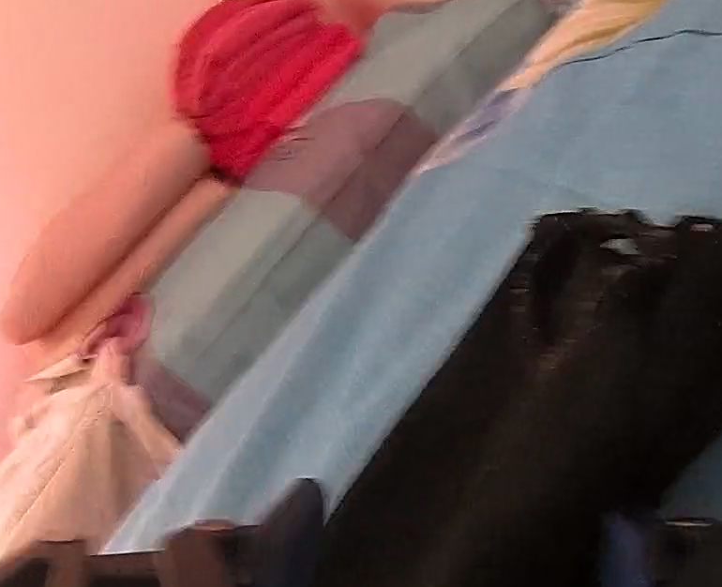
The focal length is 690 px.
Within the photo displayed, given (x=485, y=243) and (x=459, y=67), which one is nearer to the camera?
(x=485, y=243)

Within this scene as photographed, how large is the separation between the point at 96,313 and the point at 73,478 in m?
0.378

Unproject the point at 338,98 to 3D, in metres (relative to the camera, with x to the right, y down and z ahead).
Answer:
(-0.039, -0.296, 1.052)

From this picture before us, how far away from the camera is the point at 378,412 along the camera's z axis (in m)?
0.270

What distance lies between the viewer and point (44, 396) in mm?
1089

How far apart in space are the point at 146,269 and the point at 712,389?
3.491 feet

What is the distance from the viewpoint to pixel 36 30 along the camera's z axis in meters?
1.199

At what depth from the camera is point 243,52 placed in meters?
1.167

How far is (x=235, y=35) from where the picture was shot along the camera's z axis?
1159 millimetres

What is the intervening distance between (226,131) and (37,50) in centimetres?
44.7

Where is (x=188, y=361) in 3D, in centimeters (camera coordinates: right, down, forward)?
(-19.9, 7.6, 79.5)

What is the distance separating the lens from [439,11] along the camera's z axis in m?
0.987

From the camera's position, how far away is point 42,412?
1.035m

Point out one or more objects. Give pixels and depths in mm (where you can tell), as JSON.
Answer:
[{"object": "plaid sheet", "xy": [361, 156], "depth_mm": 818}, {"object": "pant legs", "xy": [586, 390]}]

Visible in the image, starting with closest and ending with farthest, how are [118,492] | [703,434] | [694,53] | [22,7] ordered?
[703,434], [694,53], [118,492], [22,7]

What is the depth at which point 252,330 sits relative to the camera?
2.619 feet

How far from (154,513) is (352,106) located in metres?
0.704

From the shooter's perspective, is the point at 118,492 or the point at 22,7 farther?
the point at 22,7
